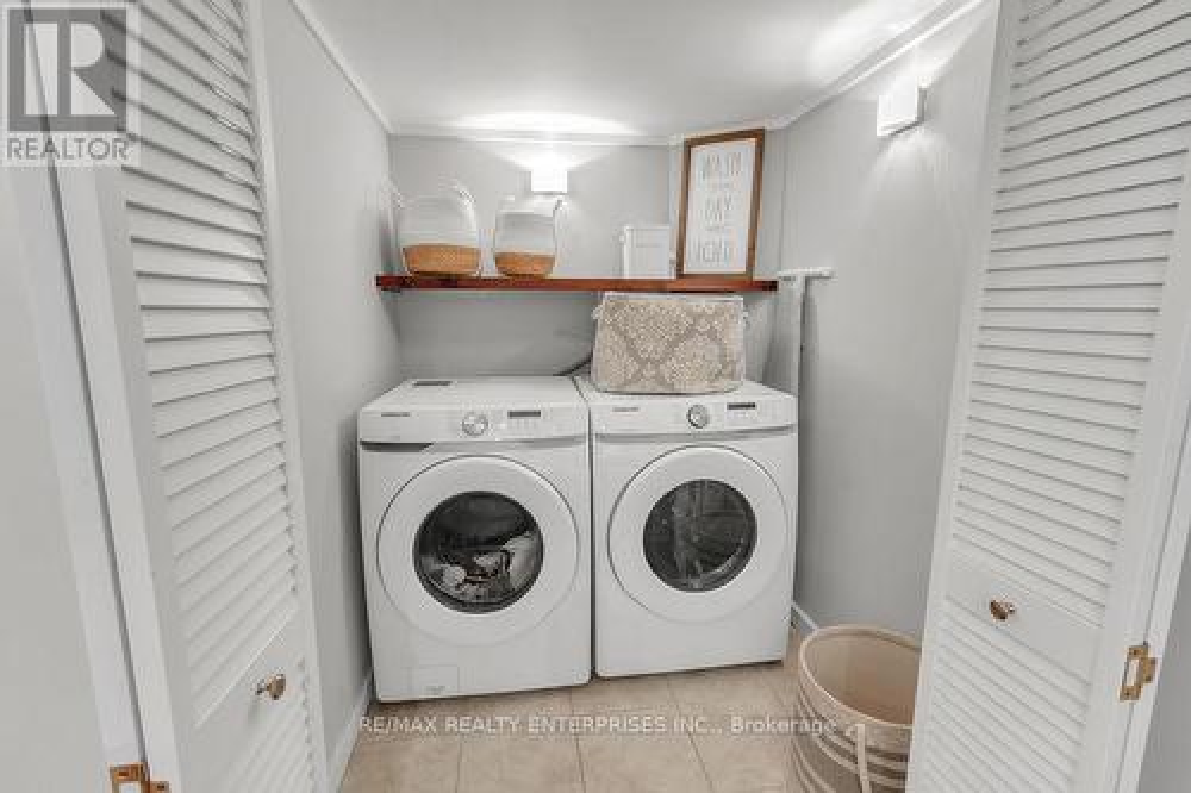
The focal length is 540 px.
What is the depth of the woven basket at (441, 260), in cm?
178.1
